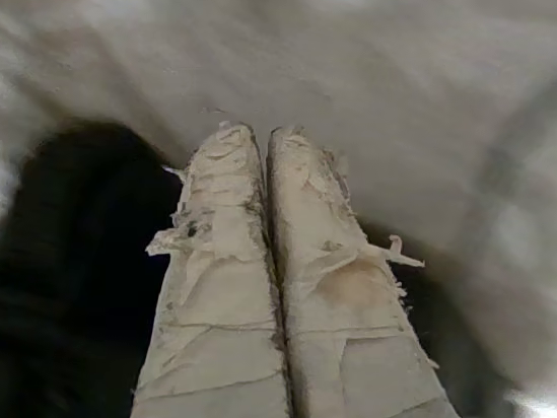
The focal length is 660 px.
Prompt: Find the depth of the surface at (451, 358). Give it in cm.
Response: about 51.9 cm

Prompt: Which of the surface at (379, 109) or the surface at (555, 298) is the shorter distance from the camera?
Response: the surface at (379, 109)

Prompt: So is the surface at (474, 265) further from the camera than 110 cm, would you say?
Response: no

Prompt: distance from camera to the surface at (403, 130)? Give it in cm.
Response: about 37.6 cm

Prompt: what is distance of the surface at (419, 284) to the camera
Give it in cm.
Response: about 50.3 cm

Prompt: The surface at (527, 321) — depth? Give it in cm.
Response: about 56.9 cm

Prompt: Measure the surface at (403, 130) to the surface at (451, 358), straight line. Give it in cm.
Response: about 22.3 cm

